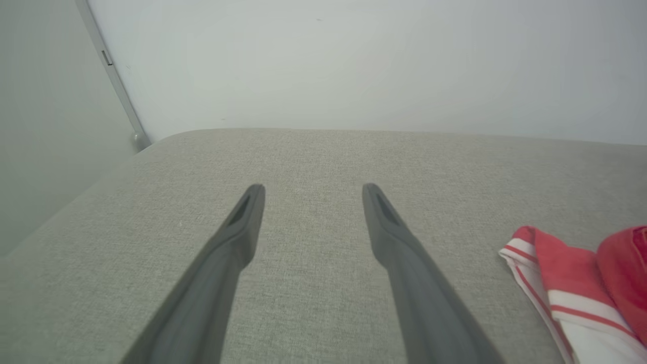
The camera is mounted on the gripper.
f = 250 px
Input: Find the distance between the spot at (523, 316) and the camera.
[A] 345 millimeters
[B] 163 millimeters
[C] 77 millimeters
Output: B
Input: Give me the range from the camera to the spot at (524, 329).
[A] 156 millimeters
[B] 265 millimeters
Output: A
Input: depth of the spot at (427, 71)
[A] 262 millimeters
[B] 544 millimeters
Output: B
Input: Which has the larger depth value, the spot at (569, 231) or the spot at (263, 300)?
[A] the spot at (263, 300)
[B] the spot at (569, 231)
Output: B
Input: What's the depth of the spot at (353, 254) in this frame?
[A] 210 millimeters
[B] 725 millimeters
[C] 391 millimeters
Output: A
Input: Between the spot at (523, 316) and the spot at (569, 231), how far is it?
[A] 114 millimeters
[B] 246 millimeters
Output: A
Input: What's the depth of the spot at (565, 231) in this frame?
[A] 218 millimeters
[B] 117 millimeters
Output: A
